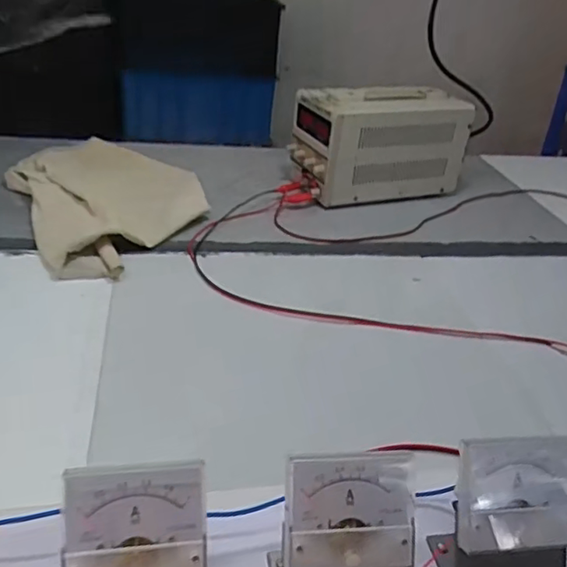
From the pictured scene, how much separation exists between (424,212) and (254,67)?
46.84 inches

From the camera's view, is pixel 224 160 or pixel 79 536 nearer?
pixel 79 536

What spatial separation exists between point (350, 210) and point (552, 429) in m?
0.495

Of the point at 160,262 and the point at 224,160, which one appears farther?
the point at 224,160

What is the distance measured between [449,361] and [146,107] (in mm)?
1665

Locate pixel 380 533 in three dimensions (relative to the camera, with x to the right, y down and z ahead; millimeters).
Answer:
(48, 123, 294)

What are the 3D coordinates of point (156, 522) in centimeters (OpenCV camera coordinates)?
(-5.8, 11.0, 27.4)

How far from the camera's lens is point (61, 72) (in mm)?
1830

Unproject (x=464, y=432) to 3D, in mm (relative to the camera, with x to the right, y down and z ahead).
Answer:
(156, 129, 514)

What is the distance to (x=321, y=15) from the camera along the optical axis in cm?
220.0

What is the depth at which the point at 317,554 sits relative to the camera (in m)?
0.285

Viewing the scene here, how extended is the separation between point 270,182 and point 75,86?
115.6cm

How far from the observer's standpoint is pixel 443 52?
266.4cm

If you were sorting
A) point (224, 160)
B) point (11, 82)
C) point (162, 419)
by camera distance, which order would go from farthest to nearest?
1. point (11, 82)
2. point (224, 160)
3. point (162, 419)

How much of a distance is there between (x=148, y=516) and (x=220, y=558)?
7.1 cm

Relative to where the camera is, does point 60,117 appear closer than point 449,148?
No

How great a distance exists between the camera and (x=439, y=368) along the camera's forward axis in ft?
1.753

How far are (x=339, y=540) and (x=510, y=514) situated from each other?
9.3 centimetres

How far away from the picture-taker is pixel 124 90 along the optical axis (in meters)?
1.915

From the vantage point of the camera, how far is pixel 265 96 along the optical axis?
2.049 meters

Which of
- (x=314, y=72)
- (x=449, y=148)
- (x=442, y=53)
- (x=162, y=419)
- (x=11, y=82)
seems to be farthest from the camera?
(x=442, y=53)

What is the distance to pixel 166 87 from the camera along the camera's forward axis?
1.950 m

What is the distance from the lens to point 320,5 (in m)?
2.191
